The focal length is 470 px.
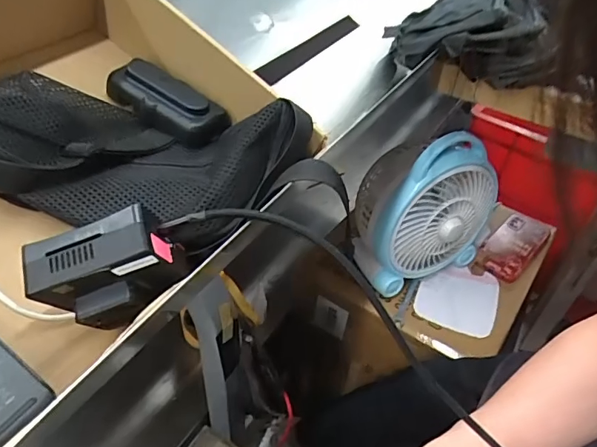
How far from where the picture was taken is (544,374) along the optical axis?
376mm

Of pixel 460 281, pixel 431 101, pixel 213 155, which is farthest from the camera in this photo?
pixel 431 101

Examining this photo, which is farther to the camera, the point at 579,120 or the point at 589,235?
the point at 589,235

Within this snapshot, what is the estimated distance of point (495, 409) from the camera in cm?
36.9

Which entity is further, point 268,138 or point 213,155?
point 213,155

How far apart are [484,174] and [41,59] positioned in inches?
22.41

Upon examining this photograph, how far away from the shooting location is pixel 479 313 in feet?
2.430

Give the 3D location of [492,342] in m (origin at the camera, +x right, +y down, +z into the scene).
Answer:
(0.288, 0.177, 0.698)

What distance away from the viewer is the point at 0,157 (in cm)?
31.1

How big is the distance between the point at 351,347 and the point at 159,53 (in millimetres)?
569

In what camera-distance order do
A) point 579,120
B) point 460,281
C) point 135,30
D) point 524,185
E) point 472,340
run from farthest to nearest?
point 524,185 → point 460,281 → point 472,340 → point 579,120 → point 135,30

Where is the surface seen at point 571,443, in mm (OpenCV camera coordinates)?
(204, 165, 351)

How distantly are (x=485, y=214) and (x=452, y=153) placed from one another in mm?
166

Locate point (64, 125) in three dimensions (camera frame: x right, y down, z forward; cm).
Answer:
(-17.9, -7.5, 35.9)

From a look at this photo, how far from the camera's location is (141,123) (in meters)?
0.408

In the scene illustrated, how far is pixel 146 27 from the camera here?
0.437 metres

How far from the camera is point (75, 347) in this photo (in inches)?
12.35

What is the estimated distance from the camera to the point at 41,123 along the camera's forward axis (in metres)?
0.350

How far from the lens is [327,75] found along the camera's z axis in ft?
2.311

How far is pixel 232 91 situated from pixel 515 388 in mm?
367

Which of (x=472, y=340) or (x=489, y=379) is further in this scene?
(x=472, y=340)

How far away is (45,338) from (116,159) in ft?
0.453

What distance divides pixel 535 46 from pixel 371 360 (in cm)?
54.4
